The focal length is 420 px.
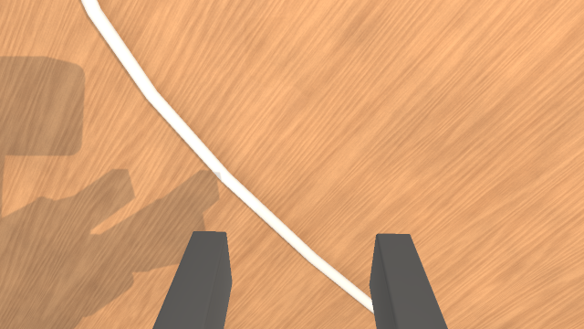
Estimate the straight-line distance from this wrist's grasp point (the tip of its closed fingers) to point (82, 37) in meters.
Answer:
0.16

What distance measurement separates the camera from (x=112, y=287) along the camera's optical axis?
28.2 centimetres

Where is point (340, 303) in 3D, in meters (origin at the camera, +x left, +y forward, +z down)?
(-0.032, 0.275, 0.091)

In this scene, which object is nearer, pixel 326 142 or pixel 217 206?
pixel 326 142

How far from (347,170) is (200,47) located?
0.318ft

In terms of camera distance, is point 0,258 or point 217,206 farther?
point 0,258

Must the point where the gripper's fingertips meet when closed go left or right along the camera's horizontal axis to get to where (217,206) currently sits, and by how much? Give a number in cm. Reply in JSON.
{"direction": "left", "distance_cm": 4.5}

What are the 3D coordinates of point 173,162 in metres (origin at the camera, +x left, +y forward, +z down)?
(0.065, 0.230, -0.001)

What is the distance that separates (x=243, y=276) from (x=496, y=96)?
17.9 centimetres

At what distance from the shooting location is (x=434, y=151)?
215 mm

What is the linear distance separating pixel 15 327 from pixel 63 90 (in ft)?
0.68

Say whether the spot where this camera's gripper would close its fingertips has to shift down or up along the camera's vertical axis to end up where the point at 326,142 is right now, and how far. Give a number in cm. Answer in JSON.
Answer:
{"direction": "up", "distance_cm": 3.5}

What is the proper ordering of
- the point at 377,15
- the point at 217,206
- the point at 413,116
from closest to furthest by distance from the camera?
the point at 377,15, the point at 413,116, the point at 217,206

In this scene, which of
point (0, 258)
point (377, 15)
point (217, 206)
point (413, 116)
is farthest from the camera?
point (0, 258)

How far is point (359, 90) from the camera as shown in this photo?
0.663 ft

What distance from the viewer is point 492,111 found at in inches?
7.99

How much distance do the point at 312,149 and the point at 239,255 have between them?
8.7cm

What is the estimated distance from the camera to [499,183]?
222mm

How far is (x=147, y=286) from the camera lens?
0.28 meters

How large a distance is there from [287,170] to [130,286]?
142mm

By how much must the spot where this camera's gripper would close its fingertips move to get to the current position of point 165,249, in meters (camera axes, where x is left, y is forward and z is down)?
(0.081, 0.157, 0.029)

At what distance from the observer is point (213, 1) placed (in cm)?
18.6

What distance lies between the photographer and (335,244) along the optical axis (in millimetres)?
251

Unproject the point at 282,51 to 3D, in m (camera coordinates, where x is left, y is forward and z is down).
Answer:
(0.004, 0.195, -0.052)

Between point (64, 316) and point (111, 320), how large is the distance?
3.5cm

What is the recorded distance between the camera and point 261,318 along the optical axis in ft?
0.94

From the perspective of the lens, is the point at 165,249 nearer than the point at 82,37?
No
